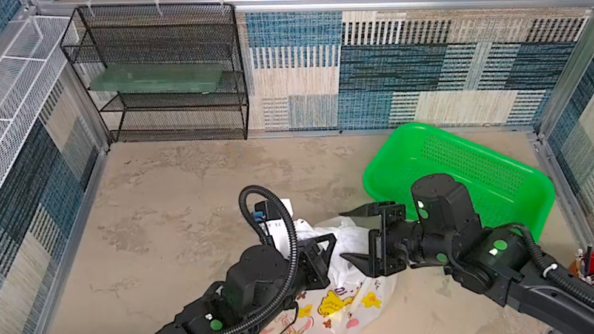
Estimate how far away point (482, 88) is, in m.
1.18
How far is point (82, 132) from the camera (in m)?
1.18
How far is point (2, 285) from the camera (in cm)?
85.4
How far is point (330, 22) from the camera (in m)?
1.02
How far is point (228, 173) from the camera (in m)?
1.15
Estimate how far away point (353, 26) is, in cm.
103.6
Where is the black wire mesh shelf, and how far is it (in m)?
(163, 71), 1.089 m
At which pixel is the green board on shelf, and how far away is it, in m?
(151, 77), 0.977 m
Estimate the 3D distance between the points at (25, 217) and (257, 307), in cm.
62.8
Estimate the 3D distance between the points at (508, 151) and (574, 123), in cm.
16.3
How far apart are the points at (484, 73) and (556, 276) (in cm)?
74.8
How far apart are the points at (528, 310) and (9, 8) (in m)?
1.04
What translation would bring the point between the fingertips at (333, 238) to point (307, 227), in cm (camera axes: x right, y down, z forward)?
-4.2, -2.0, -1.5
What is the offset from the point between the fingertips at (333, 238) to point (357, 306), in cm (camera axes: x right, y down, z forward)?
4.7, 13.2, 7.7
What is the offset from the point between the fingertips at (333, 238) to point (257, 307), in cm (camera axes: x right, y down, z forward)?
-10.4, 6.2, -17.5
